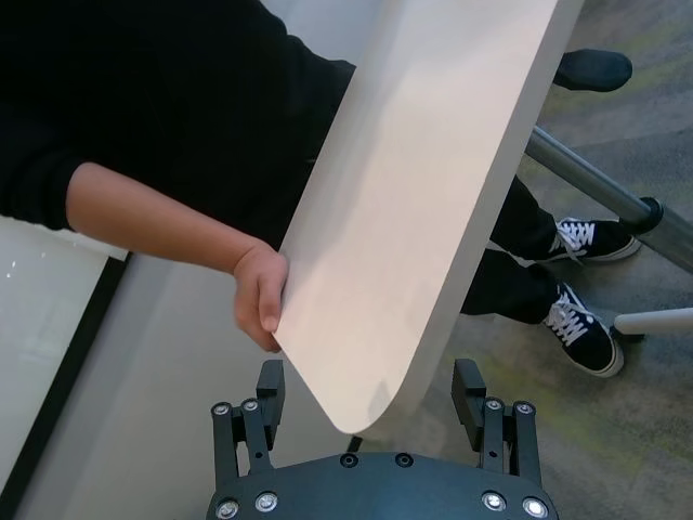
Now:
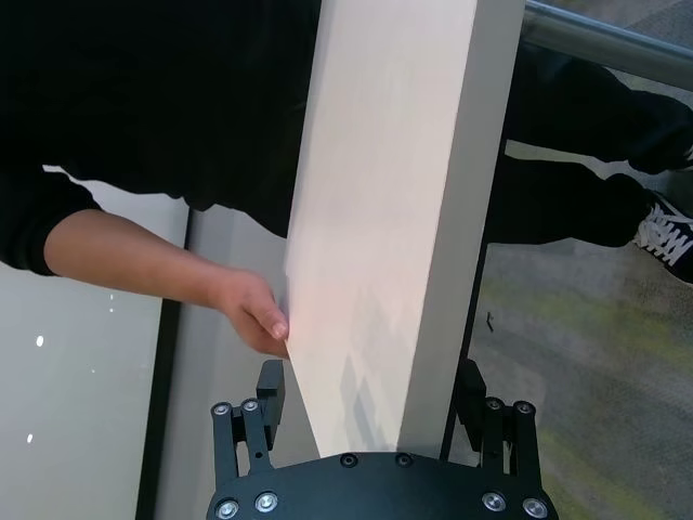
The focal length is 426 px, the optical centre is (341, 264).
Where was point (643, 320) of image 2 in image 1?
[538, 388]
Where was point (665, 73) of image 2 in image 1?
[593, 190]
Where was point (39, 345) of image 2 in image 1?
out of view
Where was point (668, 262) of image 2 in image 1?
[565, 343]
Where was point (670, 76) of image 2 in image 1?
[596, 194]
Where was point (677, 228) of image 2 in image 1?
[577, 315]
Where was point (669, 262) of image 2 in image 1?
[566, 343]
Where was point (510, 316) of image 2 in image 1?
hidden
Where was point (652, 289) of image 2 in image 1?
[549, 364]
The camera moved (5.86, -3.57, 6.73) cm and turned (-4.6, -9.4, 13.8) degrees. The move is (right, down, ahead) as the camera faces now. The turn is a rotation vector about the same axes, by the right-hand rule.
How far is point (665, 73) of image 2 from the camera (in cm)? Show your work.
In image 1: (593, 190)
Lens distortion: small
Corrected for the turn = (593, 190) rotated by (4.6, 9.4, -13.8) degrees = (671, 67)
Parallax in x = 671 - 665 = 6 px, too small to triangulate
Depth ≈ 34.7 cm
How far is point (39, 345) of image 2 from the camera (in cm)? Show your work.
In image 1: out of view, so can't triangulate
Depth ≈ 121.0 cm
